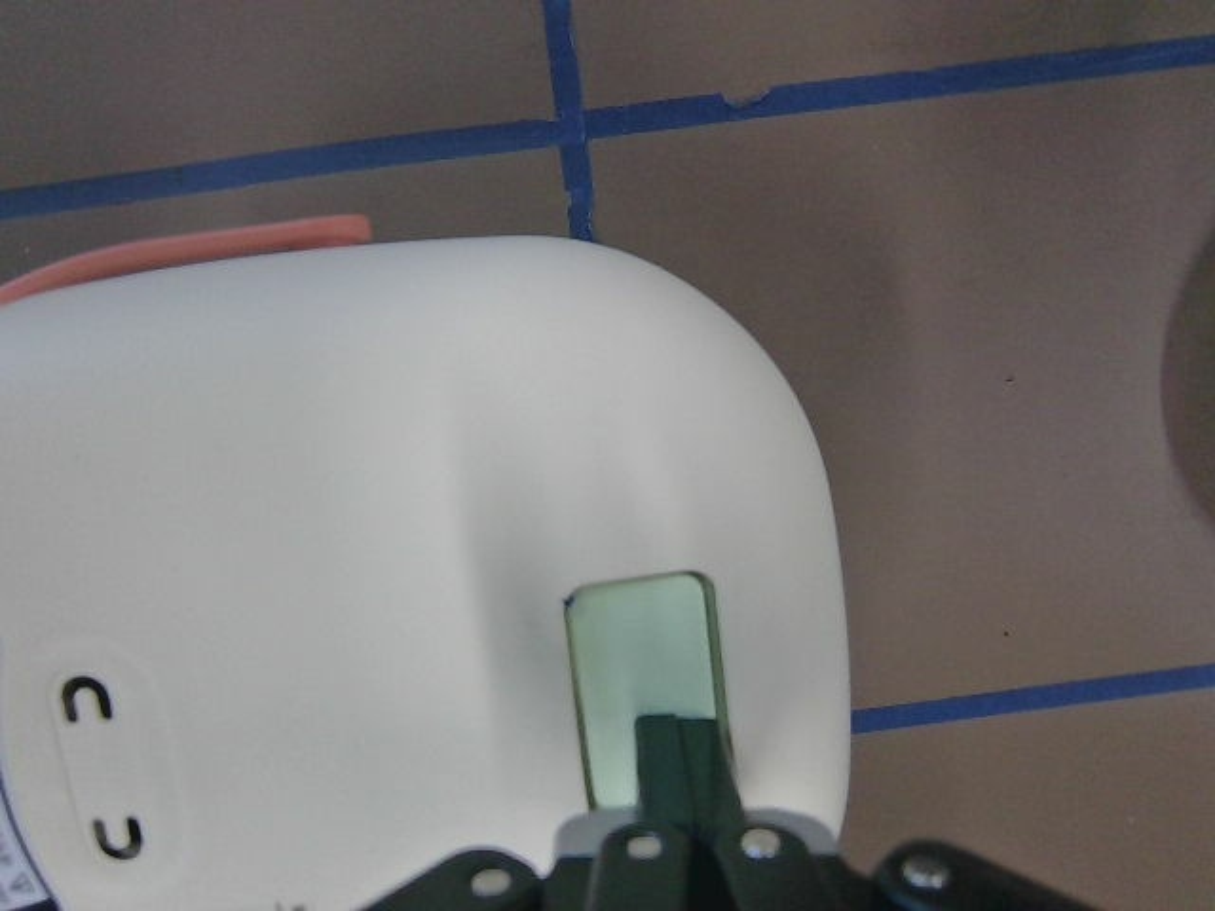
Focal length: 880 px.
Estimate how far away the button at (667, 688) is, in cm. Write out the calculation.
Physical span ≈ 2.6 cm
Edges: (575, 698), (724, 682)
Span in the image = √((724 − 575)² + (698 − 682)²) = 150 px
Depth = focal length × physical span / span in the image = 880 × 2.6 / 150 = 15.3 cm
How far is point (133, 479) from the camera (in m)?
0.14
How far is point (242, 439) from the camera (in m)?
0.14
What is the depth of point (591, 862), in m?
0.11
